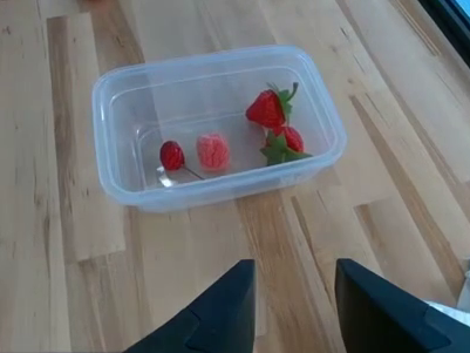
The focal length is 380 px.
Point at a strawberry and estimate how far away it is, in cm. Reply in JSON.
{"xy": [270, 110], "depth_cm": 33.0}
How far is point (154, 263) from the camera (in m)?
0.28
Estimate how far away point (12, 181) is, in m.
0.30
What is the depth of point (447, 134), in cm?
35.4
